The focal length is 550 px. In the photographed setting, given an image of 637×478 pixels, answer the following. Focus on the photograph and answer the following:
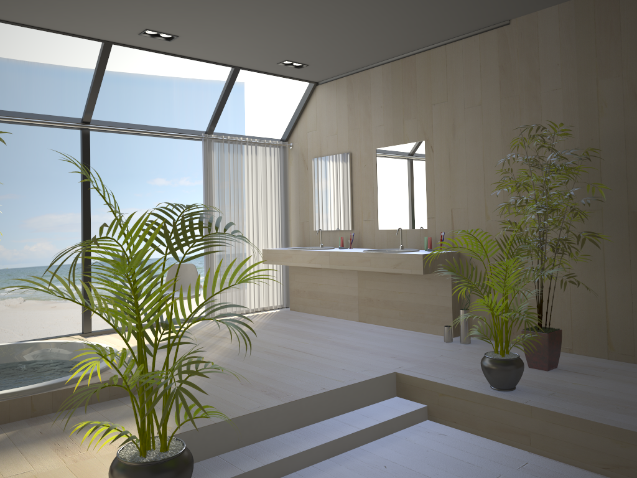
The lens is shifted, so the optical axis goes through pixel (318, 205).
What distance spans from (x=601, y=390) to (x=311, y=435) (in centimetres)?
178

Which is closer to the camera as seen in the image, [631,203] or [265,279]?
[631,203]

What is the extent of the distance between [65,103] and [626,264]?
48.0 feet

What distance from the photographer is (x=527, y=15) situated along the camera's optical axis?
458cm

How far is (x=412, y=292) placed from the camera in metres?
5.33

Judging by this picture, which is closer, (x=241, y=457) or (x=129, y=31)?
(x=241, y=457)

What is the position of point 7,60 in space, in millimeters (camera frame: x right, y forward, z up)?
(-8048, 14235, 3769)

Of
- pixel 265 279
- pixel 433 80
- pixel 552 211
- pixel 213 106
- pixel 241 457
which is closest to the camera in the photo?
pixel 241 457

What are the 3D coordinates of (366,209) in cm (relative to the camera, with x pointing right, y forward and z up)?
(52, 599, -4)

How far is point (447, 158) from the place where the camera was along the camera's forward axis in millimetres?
5185

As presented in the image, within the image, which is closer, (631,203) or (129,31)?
(631,203)

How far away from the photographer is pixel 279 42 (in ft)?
16.8

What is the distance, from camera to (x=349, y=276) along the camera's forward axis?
5988 mm

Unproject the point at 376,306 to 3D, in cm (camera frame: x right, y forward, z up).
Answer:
(59, 569, -104)

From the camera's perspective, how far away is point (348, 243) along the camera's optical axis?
621cm

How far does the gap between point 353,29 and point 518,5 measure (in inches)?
53.9

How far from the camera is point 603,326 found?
162 inches

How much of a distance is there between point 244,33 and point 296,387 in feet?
9.99

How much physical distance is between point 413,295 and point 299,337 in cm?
117

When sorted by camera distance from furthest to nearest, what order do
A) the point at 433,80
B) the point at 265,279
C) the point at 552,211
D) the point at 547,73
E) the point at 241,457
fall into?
the point at 265,279 > the point at 433,80 > the point at 547,73 > the point at 552,211 > the point at 241,457

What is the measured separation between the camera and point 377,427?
3.35 m

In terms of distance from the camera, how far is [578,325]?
13.9 ft

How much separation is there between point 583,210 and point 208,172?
152 inches
